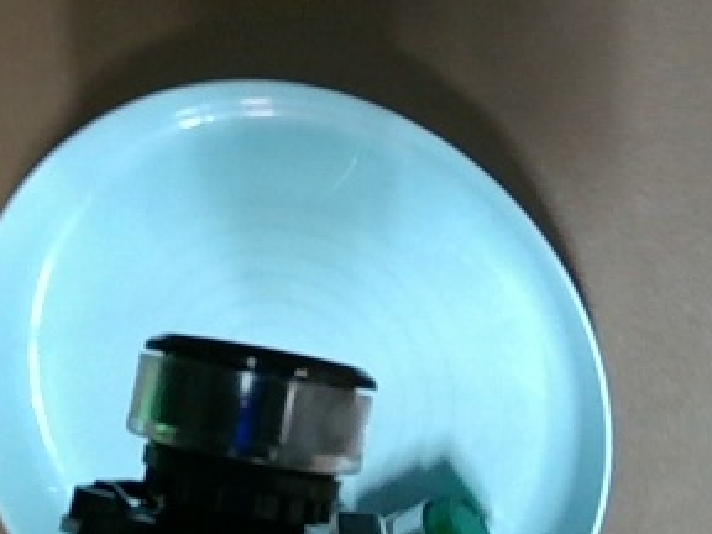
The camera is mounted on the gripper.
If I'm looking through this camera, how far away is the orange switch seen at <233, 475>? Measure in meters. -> 0.139 m
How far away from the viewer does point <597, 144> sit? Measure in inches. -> 9.5 in
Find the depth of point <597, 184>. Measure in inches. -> 9.6 in
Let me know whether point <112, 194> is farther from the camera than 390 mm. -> Nope
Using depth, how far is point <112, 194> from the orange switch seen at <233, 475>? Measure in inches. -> 5.9 in
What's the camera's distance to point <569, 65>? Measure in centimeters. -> 23.7 cm
